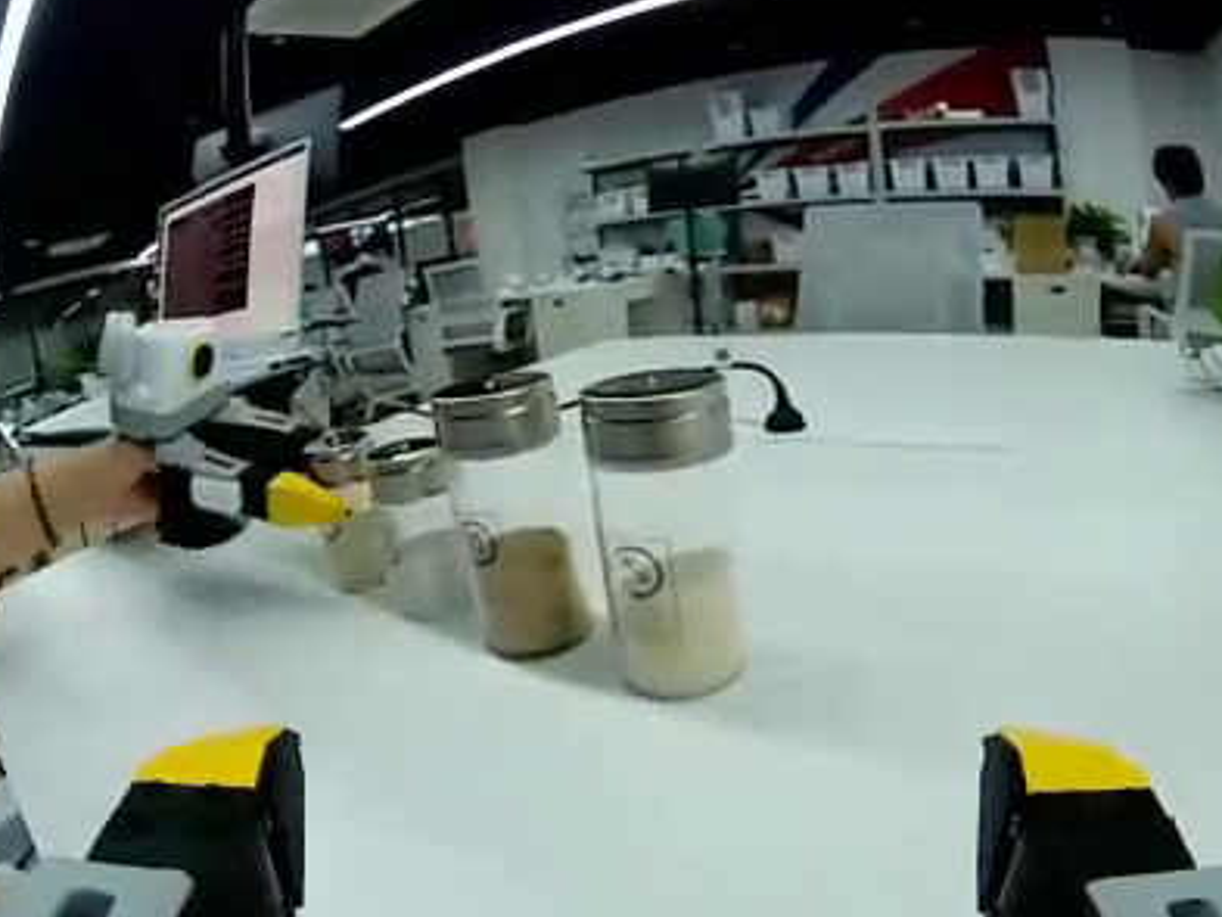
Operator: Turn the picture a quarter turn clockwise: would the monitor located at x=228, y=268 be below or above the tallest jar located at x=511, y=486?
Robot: above
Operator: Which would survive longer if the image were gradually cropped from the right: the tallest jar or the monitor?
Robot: the monitor
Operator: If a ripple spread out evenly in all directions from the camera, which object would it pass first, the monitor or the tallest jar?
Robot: the tallest jar
